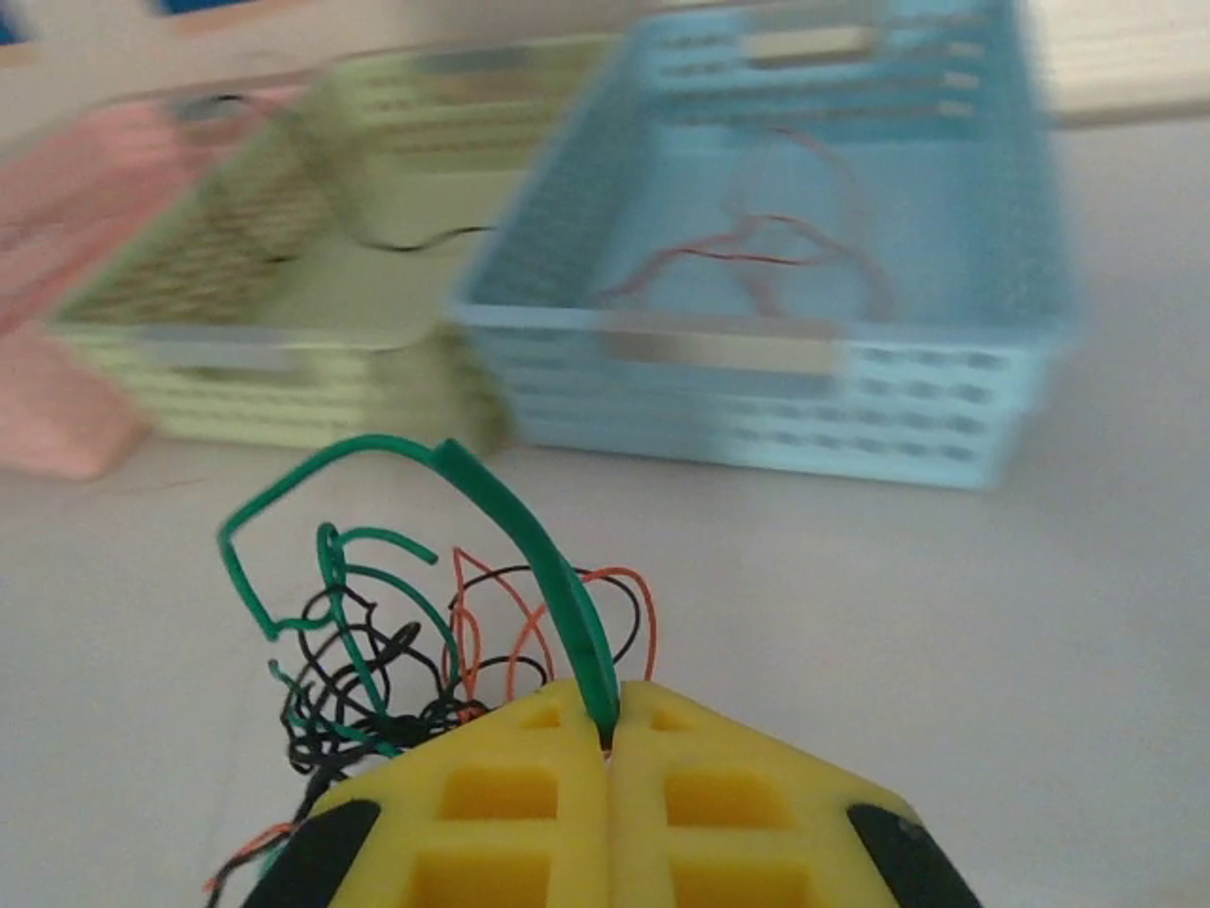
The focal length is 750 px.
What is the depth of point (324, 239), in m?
0.495
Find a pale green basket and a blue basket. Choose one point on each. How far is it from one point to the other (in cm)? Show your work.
Pale green basket: pixel (329, 345), depth: about 28.0 cm
Blue basket: pixel (897, 364), depth: about 22.8 cm
Gap in the image plane: about 19.4 cm
Depth gap = 28.0 - 22.8 = 5.2 cm
Straight-line distance = sqrt(gap in the image plane^2 + depth gap^2) = sqrt(19.4^2 + 5.2^2) = 20.1 cm
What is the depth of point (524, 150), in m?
0.508
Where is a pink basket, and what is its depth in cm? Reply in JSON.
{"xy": [82, 188], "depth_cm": 54.6}
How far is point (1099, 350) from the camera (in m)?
0.309
